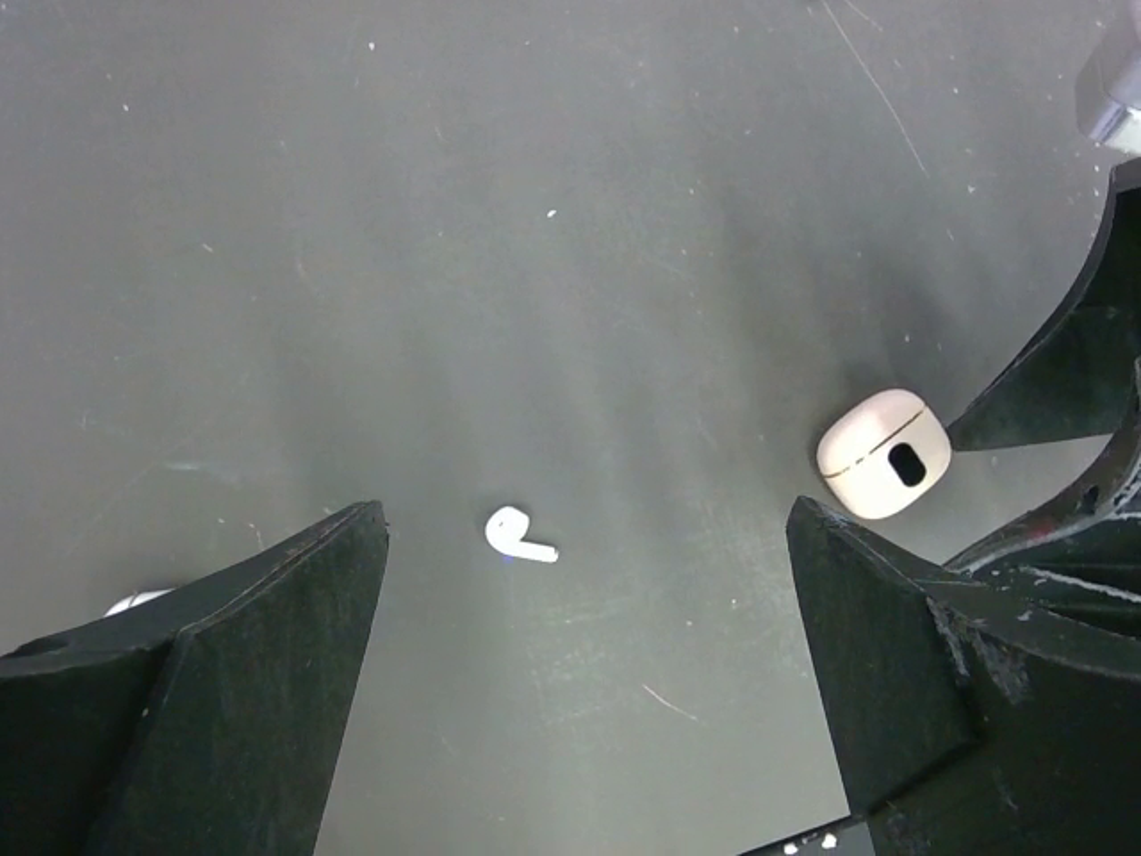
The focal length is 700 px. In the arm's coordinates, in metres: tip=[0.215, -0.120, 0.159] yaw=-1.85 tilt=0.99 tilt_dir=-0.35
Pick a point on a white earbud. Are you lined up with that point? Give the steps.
White earbud: pixel (508, 525)
Going straight down, the gripper lands at: (550, 515)
Gap right in the image ≈ -0.018 m
Gap up in the image ≈ -0.004 m
Image right, in the arm's axes = (cos(yaw), sin(yaw)) = (cos(-1.85), sin(-1.85)) = (-0.276, -0.961)
Image up, in the arm's axes = (-sin(yaw), cos(yaw)) = (0.961, -0.276)
Move = gap right * image right + gap up * image up = -0.018 * (-0.276, -0.961) + (-0.004) * (0.961, -0.276) = (0.001, 0.018) m
Target = tip + move = (0.215, -0.120) + (0.001, 0.018) = (0.216, -0.102) m
Distance to move = sqrt(0.001^2 + 0.018^2) = 0.018 m
Lined up (within 0.02 m)? 0.018 < 0.02, so yes
